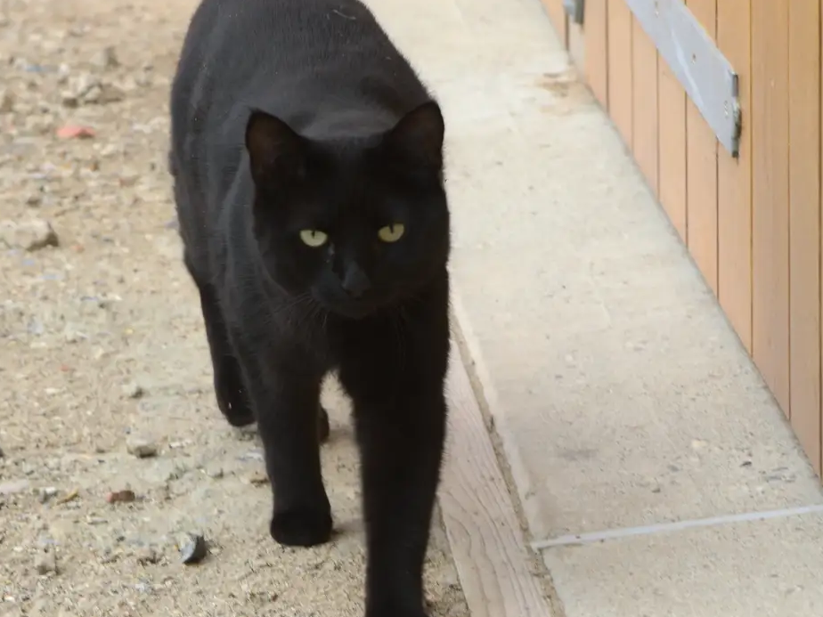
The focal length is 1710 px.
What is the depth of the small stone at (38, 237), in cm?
450.8
